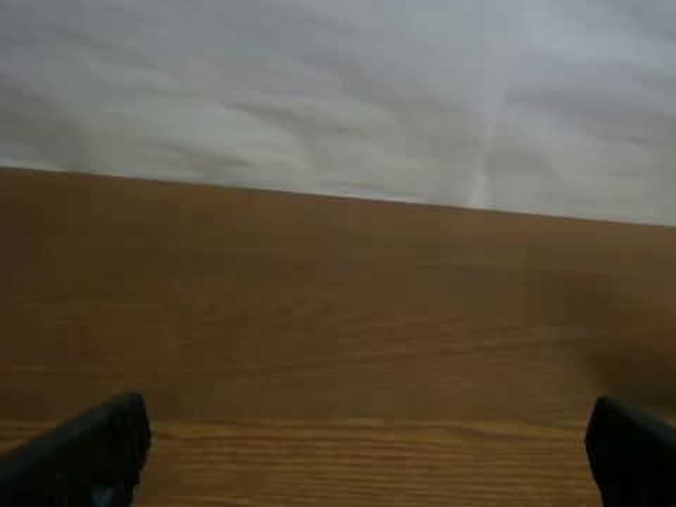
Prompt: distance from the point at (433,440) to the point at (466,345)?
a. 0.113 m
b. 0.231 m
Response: a

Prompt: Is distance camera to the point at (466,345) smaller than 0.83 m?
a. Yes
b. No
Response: a

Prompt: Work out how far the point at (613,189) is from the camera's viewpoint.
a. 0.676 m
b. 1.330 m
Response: a

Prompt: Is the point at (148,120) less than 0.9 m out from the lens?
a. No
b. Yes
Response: b

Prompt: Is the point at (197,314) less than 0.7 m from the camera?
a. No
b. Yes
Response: b

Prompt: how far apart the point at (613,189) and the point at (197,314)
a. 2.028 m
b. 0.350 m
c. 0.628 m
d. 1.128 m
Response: c

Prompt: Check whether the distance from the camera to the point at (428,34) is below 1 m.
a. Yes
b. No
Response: a

